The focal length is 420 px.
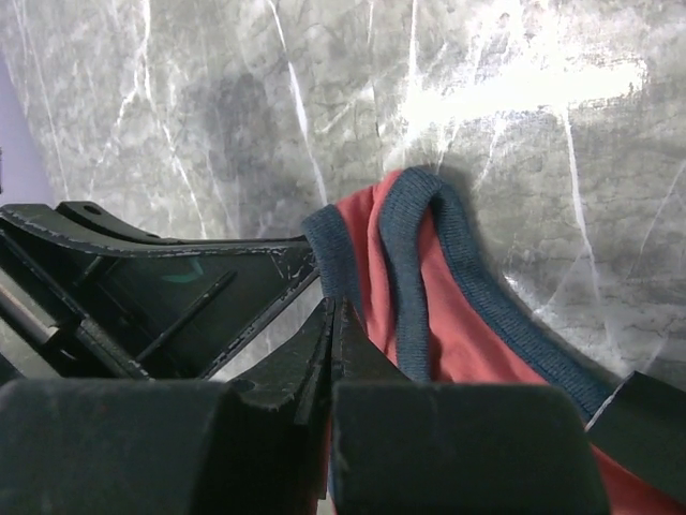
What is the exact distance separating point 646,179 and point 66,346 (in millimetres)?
201

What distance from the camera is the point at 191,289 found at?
17.0 cm

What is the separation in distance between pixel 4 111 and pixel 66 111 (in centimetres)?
19.3

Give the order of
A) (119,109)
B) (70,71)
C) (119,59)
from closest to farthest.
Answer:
(119,59), (119,109), (70,71)

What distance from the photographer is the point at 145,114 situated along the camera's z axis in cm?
28.7

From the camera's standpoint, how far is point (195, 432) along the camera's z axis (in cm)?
3.2

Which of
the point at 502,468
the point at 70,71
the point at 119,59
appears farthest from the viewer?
the point at 70,71

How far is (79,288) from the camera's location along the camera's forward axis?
0.531 feet

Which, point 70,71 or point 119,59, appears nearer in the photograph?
point 119,59

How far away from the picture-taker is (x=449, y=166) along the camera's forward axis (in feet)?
0.495

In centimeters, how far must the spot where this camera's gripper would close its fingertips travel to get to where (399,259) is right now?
3.2

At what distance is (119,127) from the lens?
321mm

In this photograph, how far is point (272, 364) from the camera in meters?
0.088

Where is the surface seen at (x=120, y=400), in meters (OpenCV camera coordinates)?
(-0.018, 0.011, 0.033)

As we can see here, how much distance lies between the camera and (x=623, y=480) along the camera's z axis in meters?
0.132

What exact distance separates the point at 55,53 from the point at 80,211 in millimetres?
269

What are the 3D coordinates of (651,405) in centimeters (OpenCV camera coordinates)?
(8.5, 4.2, 11.8)

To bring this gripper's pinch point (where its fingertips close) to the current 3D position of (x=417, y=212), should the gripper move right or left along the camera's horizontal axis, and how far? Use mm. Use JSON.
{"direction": "right", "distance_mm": 29}

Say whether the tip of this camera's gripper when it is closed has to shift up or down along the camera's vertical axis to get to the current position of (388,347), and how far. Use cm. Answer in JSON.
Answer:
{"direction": "down", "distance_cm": 2.1}

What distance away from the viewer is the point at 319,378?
0.282ft

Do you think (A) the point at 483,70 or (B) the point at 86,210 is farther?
(B) the point at 86,210

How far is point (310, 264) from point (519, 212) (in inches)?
3.14

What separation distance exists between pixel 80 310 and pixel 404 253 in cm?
12.4

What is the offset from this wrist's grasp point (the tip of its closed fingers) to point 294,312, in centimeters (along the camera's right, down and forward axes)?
(-2.8, 1.5, 9.8)

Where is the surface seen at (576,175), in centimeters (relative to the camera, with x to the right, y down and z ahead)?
(6.7, -2.4, 12.5)
